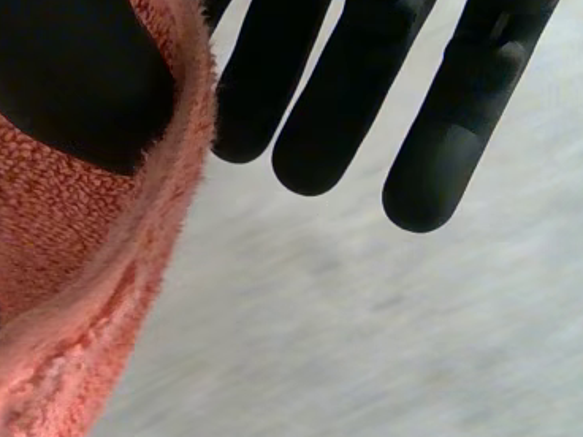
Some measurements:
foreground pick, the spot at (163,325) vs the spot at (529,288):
the spot at (163,325)
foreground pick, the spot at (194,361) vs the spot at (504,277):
the spot at (194,361)
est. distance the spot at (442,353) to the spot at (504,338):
6 centimeters
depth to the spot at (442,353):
56 centimeters
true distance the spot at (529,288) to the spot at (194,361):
32 centimeters
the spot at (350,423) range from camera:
52 centimeters
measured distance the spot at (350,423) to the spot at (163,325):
17 centimeters
